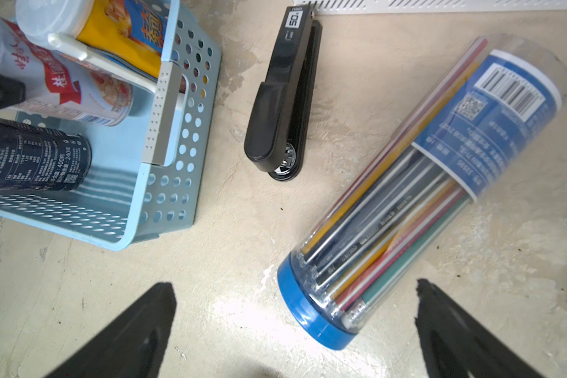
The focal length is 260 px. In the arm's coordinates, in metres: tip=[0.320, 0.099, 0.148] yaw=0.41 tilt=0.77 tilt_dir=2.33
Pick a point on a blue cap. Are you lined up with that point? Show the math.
Blue cap: at (332, 337)
Spot straight below the gripper: (333, 267)
Offset right in the image ≈ -0.002 m
Offset up in the image ≈ -0.037 m
Image right, in the arm's axes = (cos(yaw), sin(yaw)) = (cos(0.41), sin(0.41)) = (0.917, 0.399)
Image up, in the arm's axes = (-sin(yaw), cos(yaw)) = (-0.399, 0.917)
Move = offset right × image right + offset up × image up = -0.002 × (0.917, 0.399) + (-0.037) × (-0.399, 0.917) = (0.013, -0.035) m
New position = tip + move = (0.320, 0.099) + (0.013, -0.035) = (0.333, 0.064) m
Length of the move = √(0.013² + (-0.035)²) = 0.037 m
Lined up (within 0.02 m)? 0.037 ≥ 0.02, so no
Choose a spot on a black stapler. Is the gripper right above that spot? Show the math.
Black stapler: at (276, 133)
Spot straight below the gripper: (333, 267)
Offset right in the image ≈ -0.040 m
Offset up in the image ≈ 0.088 m
Image right, in the arm's axes = (cos(yaw), sin(yaw)) = (cos(0.41), sin(0.41)) = (0.917, 0.399)
Image up, in the arm's axes = (-sin(yaw), cos(yaw)) = (-0.399, 0.917)
Move = offset right × image right + offset up × image up = -0.040 × (0.917, 0.399) + 0.088 × (-0.399, 0.917) = (-0.072, 0.065) m
New position = tip + move = (0.320, 0.099) + (-0.072, 0.065) = (0.248, 0.164) m
Length of the move = √((-0.072)² + 0.065²) = 0.097 m
Lined up (within 0.02 m)? 0.097 ≥ 0.02, so no
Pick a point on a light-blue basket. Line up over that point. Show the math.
Light-blue basket: at (134, 200)
Spot straight below the gripper: (333, 267)
Offset right in the image ≈ -0.150 m
Offset up in the image ≈ 0.042 m
Image right, in the arm's axes = (cos(yaw), sin(yaw)) = (cos(0.41), sin(0.41)) = (0.917, 0.399)
Image up, in the arm's axes = (-sin(yaw), cos(yaw)) = (-0.399, 0.917)
Move = offset right × image right + offset up × image up = -0.150 × (0.917, 0.399) + 0.042 × (-0.399, 0.917) = (-0.154, -0.021) m
New position = tip + move = (0.320, 0.099) + (-0.154, -0.021) = (0.166, 0.078) m
Length of the move = √((-0.154)² + (-0.021)²) = 0.155 m
Already lined up (within 0.02 m)? 0.155 ≥ 0.02, so no
